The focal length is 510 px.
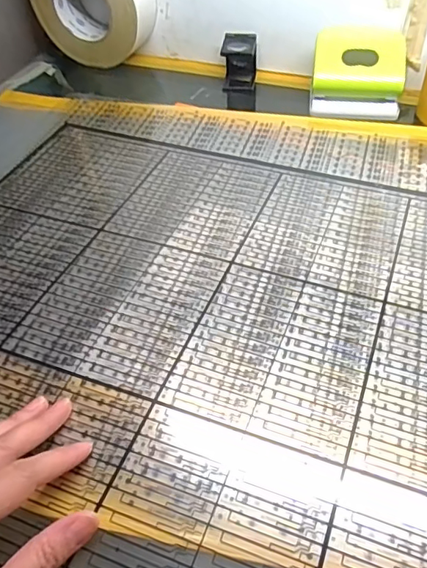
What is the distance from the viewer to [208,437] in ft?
1.00

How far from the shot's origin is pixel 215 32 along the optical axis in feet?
2.15

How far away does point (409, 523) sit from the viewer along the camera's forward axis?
265 millimetres

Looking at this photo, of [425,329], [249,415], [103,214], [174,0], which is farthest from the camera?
[174,0]

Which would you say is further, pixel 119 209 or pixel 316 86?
pixel 316 86

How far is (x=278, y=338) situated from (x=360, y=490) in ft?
0.38

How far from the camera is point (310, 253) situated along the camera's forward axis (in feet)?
1.37

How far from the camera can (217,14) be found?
2.098 feet

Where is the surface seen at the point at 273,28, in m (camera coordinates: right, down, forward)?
(0.075, -0.317, 0.634)

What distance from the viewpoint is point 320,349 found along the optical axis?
349 mm

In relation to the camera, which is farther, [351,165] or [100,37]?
[100,37]

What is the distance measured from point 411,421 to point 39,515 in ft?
0.73

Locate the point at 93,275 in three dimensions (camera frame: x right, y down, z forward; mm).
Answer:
(-95, -6, 412)

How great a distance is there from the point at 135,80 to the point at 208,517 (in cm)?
65.2

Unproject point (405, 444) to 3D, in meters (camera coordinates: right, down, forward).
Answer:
(0.114, 0.095, 0.297)

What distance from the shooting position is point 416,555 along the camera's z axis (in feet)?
0.84

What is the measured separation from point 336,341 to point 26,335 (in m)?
0.22

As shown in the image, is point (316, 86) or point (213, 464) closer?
point (213, 464)

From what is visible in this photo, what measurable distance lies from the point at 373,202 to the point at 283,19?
0.30m

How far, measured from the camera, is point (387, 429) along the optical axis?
12.00 inches

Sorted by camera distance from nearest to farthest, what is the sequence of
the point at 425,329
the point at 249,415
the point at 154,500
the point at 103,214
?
the point at 154,500, the point at 249,415, the point at 425,329, the point at 103,214

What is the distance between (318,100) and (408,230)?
0.22m

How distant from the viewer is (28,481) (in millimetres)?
263
